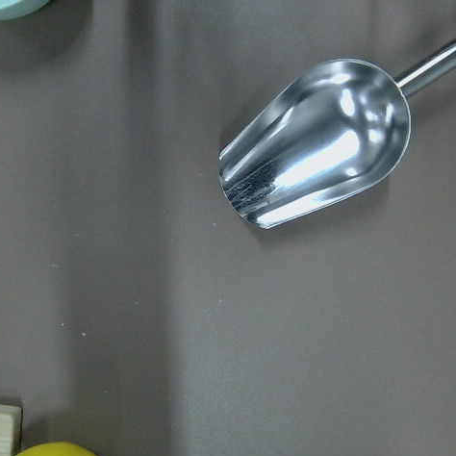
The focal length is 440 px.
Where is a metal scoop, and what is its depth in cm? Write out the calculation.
Pixel: (331, 137)
Endpoints: (339, 60), (405, 146)
Apparent span = √((405 − 339)² + (146 − 60)²) = 108 px
Real span ≈ 8.0 cm
Distance = focal length × real span / apparent span = 440 × 8.0 / 108 = 32.6 cm
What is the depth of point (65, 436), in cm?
37.7
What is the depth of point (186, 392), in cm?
37.3
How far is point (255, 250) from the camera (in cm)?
36.9
